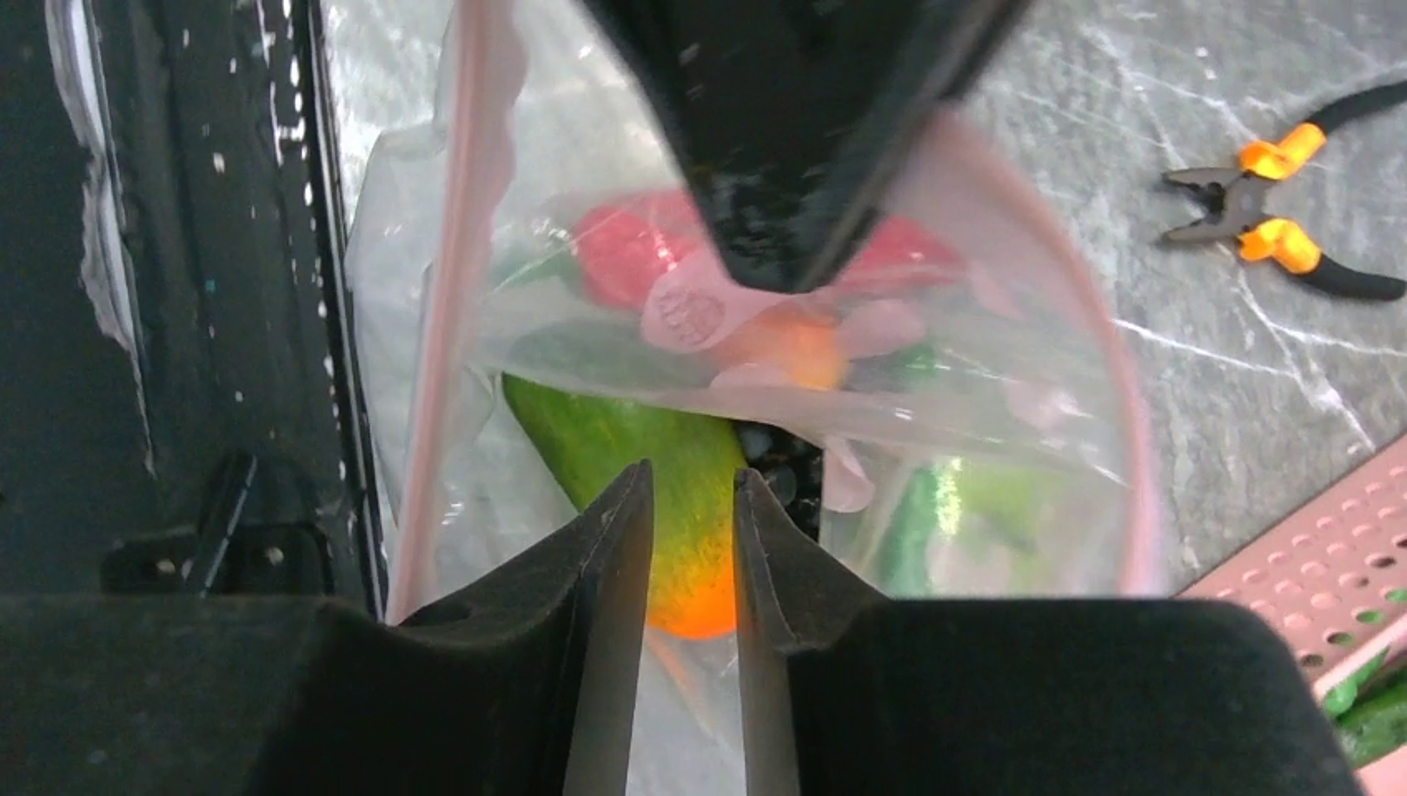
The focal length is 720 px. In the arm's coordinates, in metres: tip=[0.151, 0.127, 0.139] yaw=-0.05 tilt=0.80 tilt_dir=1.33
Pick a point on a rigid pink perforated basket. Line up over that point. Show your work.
Rigid pink perforated basket: pixel (1316, 576)
Going straight down, the gripper lands at: (645, 424)
Gap right in the picture ≈ 0.280 m
Gap up in the picture ≈ -0.072 m
Picture right, in the arm's axes = (cos(yaw), sin(yaw)) = (cos(-0.05), sin(-0.05)) = (0.999, -0.050)
Picture up, in the arm's axes = (-sin(yaw), cos(yaw)) = (0.050, 0.999)
Move = gap right × picture right + gap up × picture up = 0.280 × (0.999, -0.050) + (-0.072) × (0.050, 0.999) = (0.276, -0.086) m
New position = tip + move = (0.151, 0.127) + (0.276, -0.086) = (0.427, 0.041) m
Distance to move = √(0.276² + (-0.086)²) = 0.289 m
Lined up before the move (within 0.02 m)? 0.289 ≥ 0.02, so no
